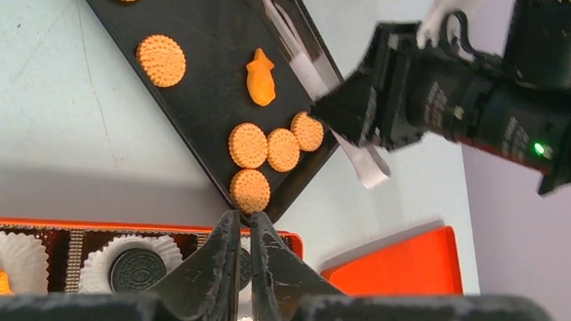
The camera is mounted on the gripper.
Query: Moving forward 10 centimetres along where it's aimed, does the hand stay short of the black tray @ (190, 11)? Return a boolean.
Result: true
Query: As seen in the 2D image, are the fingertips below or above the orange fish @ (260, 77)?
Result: below
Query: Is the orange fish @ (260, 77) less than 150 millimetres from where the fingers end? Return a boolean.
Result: false
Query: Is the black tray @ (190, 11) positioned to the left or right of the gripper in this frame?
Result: left
